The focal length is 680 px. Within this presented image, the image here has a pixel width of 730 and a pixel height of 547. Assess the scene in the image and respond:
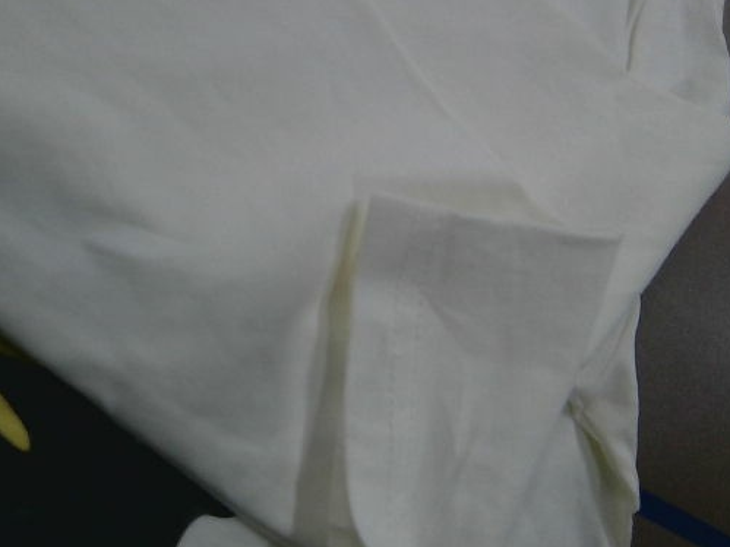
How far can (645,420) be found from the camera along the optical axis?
0.885 ft

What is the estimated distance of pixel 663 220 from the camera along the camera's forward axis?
0.245 meters

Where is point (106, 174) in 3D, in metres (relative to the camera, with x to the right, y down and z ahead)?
(-0.055, -0.021, 0.142)

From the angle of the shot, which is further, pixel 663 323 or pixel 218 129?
pixel 663 323

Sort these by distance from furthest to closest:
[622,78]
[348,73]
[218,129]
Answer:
[622,78], [348,73], [218,129]

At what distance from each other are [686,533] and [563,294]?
149 millimetres

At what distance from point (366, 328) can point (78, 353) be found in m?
0.069

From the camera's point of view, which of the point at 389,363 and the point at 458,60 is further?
the point at 458,60

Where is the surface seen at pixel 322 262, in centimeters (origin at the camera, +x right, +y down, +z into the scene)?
(-1.1, -0.3, 17.1)

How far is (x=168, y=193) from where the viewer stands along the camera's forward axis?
0.492 feet

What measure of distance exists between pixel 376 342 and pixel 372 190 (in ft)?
0.135

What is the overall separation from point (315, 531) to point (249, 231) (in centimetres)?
7.6

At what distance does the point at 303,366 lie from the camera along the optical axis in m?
0.167

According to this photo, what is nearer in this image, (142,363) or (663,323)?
(142,363)

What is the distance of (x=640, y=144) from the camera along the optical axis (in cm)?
26.1

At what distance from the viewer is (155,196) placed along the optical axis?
148 millimetres

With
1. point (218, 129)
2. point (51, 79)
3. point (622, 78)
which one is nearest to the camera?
point (51, 79)

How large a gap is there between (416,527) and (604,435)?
10.4cm

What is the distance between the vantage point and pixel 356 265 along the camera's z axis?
175 mm

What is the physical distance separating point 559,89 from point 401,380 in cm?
13.3

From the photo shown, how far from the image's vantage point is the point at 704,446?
29.6 centimetres

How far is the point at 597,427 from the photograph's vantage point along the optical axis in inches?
9.49

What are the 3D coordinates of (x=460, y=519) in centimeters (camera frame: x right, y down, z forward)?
(2.4, 6.2, 17.3)
